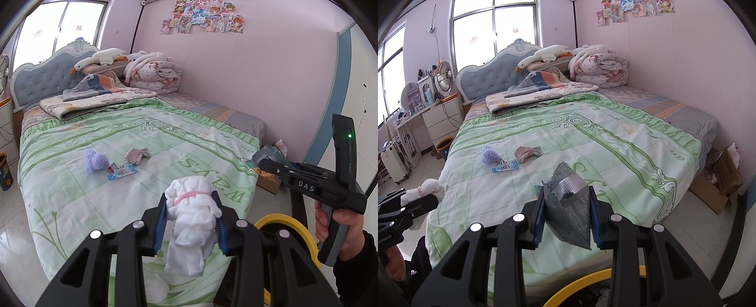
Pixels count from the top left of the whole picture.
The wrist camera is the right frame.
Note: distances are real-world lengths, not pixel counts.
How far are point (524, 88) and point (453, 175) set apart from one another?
4.102 feet

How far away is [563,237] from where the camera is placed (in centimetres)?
9.2

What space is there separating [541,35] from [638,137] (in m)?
2.362

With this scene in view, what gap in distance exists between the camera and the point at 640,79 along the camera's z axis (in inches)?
54.68

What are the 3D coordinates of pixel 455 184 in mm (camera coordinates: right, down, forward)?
(-337, 93, 335)

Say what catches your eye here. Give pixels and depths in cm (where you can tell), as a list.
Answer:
- blue wrapper (505, 167): 39.8 cm
- purple foam net (487, 154)
- pinkish sock (527, 153): 42.1 cm
- crumpled silver packet (569, 208): 8.7 cm
- yellow-rimmed bin (581, 285)
- bed (590, 146): 47.0 cm

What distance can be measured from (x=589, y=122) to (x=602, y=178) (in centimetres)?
34.5

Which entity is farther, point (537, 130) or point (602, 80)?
point (602, 80)

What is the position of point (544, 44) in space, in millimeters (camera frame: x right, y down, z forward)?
(-395, -1793, 1870)

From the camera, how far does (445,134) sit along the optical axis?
1440 mm

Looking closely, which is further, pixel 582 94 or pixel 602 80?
pixel 602 80

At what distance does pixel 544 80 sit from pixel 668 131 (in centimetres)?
137.4

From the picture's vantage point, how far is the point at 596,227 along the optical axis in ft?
0.248

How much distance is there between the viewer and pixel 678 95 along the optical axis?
3.438ft

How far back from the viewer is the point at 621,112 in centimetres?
76.3

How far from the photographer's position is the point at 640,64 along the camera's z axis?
1.290 metres

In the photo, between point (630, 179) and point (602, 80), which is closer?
point (630, 179)

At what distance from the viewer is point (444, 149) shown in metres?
1.176
